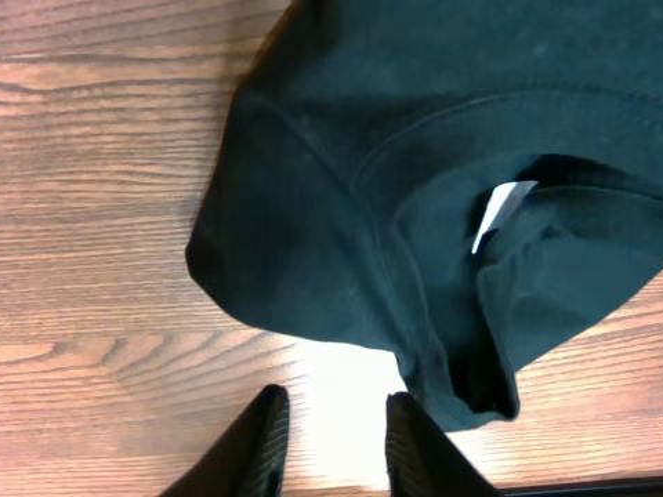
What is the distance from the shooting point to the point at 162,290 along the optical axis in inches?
10.31

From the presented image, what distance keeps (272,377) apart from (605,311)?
21.2 centimetres

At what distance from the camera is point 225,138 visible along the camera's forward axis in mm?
213

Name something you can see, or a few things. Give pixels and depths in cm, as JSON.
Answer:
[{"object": "shirt", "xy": [449, 180], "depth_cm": 21.0}]

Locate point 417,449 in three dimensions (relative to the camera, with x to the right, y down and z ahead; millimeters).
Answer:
(13, 30, 66)

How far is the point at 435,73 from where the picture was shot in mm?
195

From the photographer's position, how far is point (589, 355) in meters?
0.30

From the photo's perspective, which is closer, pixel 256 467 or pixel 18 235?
pixel 256 467

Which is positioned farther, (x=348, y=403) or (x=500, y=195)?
(x=348, y=403)

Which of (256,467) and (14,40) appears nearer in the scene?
(256,467)

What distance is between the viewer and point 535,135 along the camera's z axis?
7.99 inches

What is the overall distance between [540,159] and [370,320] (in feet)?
0.40

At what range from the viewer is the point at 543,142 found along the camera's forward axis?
204 millimetres

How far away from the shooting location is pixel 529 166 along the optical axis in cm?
21.4

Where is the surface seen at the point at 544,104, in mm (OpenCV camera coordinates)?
(96, -65, 199)

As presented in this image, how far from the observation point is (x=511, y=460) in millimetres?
365

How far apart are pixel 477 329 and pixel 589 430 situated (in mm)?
178

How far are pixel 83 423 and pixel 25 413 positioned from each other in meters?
0.04
